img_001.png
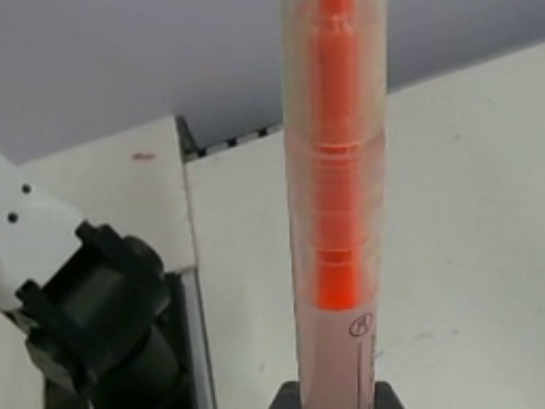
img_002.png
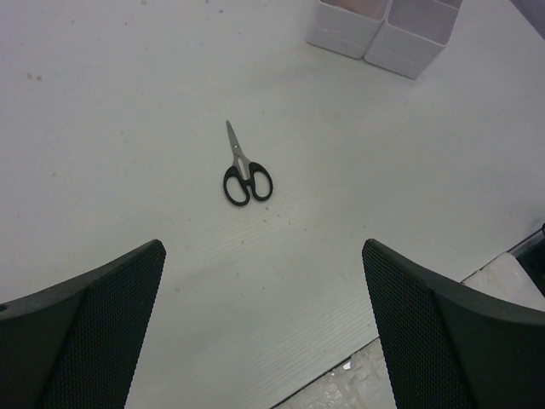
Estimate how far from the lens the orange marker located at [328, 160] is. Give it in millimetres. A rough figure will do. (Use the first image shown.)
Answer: I'd estimate 81 millimetres.
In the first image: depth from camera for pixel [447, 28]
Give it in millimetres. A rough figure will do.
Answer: About 768 millimetres.
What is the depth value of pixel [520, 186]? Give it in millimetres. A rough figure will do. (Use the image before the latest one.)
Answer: It's about 624 millimetres away.
